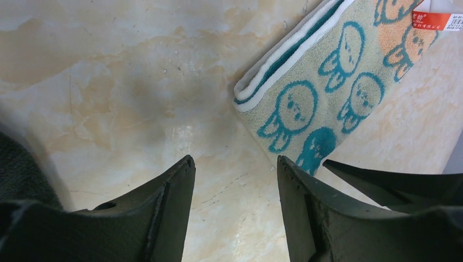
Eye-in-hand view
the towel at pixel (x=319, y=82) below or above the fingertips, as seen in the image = above
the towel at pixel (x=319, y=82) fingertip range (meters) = 0.12
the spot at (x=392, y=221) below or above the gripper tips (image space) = below
